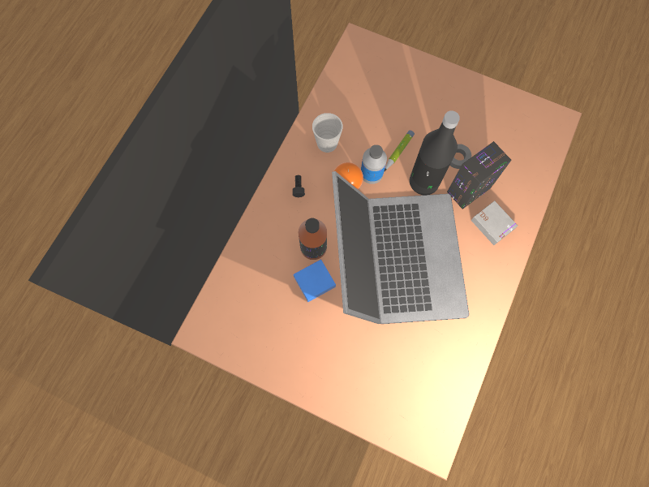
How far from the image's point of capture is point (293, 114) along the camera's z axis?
6.673ft

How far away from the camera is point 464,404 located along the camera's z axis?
1.178 m

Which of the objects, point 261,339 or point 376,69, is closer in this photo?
point 261,339

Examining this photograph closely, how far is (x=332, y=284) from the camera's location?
1.233 metres

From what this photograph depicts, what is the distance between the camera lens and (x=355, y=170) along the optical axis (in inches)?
50.28

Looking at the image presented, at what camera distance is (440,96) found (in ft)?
4.644

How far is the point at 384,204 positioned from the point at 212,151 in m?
0.503

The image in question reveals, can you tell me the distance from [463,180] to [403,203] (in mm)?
157

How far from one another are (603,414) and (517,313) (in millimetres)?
412

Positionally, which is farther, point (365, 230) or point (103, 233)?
point (365, 230)

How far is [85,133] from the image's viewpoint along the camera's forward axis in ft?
6.806

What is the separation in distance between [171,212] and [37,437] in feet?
3.135

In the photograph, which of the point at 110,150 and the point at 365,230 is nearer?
the point at 365,230

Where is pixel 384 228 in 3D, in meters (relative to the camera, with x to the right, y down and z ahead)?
(0.145, -0.036, 1.289)

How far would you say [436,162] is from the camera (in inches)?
45.70

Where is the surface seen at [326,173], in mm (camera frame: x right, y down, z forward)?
(5, -176, 1347)

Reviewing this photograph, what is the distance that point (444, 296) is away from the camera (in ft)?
4.066
